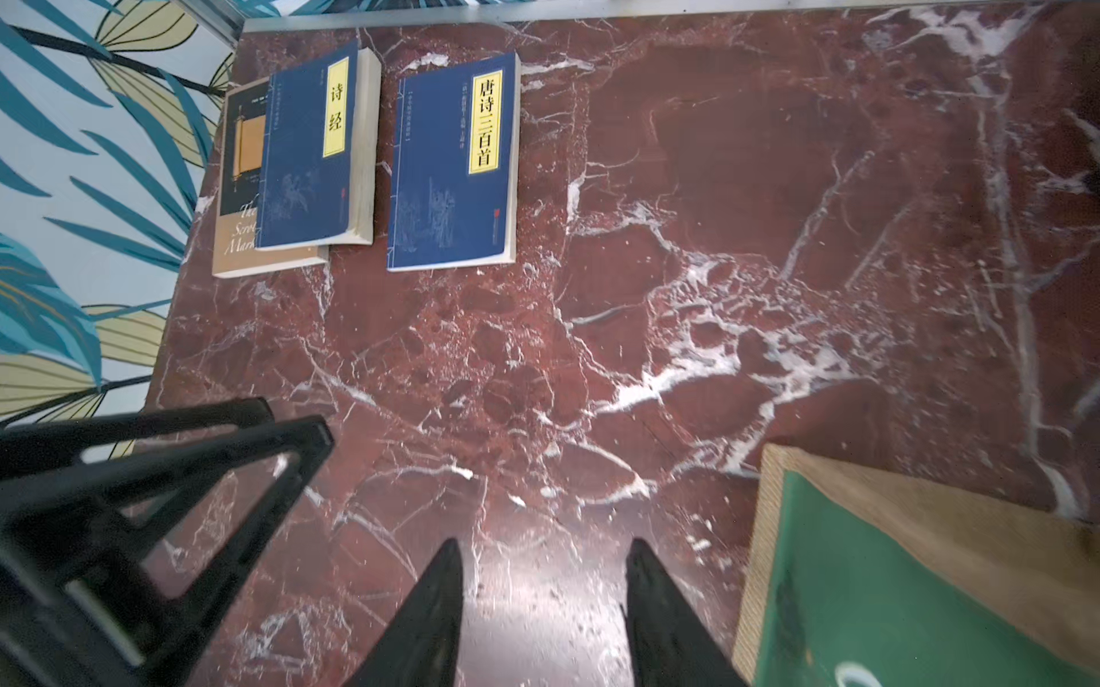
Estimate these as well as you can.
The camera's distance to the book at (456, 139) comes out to 0.367 metres.
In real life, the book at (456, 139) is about 0.189 metres long.
